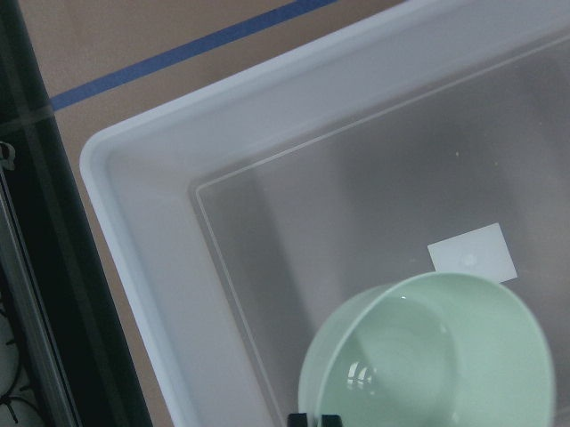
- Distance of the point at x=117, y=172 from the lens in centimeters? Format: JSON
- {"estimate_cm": 18.4}
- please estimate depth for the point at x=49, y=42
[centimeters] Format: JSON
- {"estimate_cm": 28.1}
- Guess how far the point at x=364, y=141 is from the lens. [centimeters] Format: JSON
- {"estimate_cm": 26.1}
